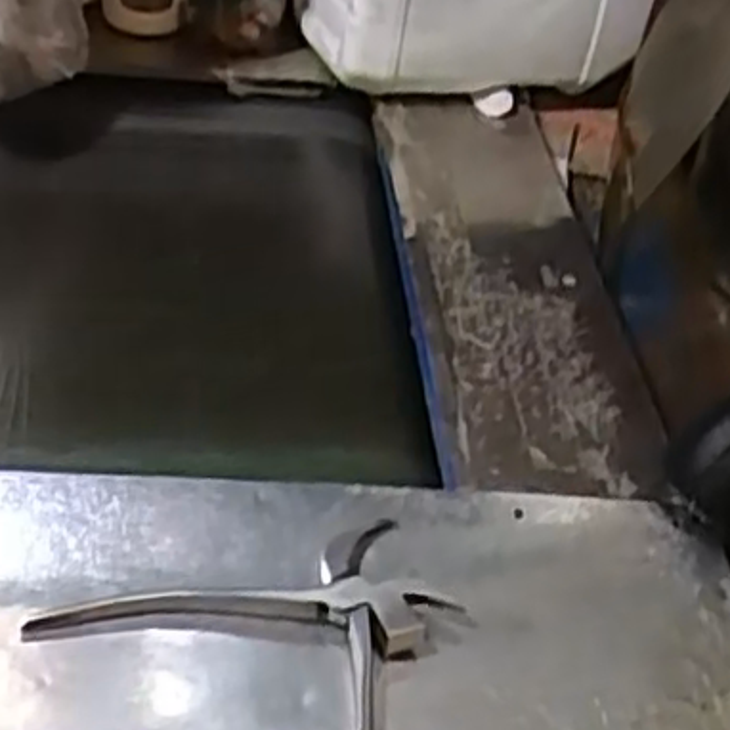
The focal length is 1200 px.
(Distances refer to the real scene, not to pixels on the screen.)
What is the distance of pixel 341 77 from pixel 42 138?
9.69 inches

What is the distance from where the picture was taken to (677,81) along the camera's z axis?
3.095 ft

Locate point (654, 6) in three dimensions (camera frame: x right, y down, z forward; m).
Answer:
(0.227, -0.281, 0.957)

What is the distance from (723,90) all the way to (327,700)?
558 mm

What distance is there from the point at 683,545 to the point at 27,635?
12.90 inches

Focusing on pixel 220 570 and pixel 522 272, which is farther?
pixel 522 272

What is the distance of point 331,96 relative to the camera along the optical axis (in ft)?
3.285

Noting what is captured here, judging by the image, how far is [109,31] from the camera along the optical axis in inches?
40.76

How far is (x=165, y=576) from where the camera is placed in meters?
0.555

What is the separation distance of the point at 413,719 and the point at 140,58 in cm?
68.7

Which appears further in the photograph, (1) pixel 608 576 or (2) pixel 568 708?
(1) pixel 608 576

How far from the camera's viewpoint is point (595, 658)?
548mm

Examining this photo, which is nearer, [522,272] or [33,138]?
[522,272]

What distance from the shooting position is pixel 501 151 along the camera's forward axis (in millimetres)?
1012

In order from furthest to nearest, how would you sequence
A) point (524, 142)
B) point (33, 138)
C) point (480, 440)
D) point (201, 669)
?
point (524, 142)
point (33, 138)
point (480, 440)
point (201, 669)

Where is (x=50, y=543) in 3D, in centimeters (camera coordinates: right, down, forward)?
(-14.9, 8.5, 55.9)

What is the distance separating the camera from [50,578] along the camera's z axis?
1.797ft

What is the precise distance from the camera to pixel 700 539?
62.4cm

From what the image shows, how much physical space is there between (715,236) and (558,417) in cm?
33.8

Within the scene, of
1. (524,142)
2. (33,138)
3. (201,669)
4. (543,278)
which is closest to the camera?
(201,669)

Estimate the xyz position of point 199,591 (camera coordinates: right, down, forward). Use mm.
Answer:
(-77, 105, 551)

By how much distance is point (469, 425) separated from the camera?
26.49 inches

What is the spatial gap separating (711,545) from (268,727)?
0.260m
